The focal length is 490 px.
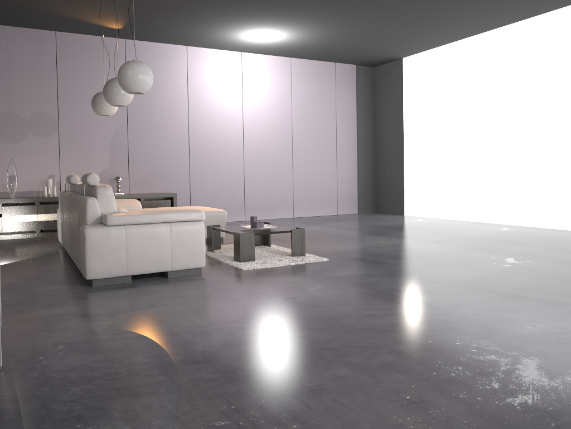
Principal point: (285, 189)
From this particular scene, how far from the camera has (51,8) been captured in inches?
249

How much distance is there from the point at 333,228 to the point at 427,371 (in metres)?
5.44

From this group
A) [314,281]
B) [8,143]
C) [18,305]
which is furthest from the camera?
[8,143]

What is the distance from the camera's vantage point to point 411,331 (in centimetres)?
253

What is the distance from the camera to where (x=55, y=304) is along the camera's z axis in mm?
3211

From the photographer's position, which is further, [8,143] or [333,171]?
[333,171]

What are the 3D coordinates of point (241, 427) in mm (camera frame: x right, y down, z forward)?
(-142, 767, 1600)

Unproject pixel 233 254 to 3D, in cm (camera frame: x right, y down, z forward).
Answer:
(-52, 65, 499)

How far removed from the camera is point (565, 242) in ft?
18.2

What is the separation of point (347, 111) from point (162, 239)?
665cm

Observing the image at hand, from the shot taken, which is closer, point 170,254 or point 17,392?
point 17,392

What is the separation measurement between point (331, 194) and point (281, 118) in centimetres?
181

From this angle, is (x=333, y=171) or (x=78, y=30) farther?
(x=333, y=171)

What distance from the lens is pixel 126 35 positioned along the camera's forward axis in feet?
25.0

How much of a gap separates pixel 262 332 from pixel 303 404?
83 cm

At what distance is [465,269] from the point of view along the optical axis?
412 centimetres

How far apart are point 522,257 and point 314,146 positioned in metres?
5.34

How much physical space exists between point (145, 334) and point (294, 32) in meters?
6.01

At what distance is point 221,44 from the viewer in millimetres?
8257

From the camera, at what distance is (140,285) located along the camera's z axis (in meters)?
3.73

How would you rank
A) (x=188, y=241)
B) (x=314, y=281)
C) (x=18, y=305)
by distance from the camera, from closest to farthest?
(x=18, y=305) → (x=314, y=281) → (x=188, y=241)

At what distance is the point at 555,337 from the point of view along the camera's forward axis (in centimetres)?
240

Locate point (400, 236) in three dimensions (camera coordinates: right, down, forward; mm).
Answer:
(1469, 595, 6332)
